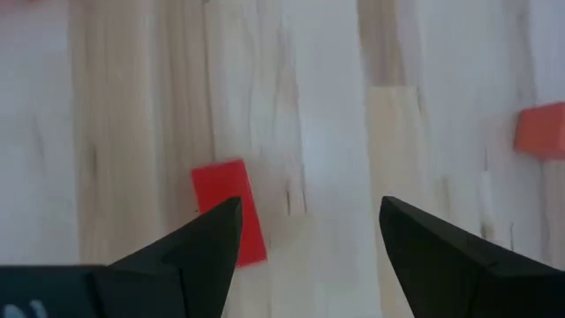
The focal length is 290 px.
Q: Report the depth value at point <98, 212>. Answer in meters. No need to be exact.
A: 0.16
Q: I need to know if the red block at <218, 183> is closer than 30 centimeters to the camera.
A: Yes.
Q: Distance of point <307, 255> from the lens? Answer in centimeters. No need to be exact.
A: 18
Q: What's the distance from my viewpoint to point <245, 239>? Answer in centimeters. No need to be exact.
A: 16
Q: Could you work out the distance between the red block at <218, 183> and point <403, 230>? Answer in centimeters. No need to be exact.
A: 10
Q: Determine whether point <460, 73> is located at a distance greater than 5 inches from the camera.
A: Yes.
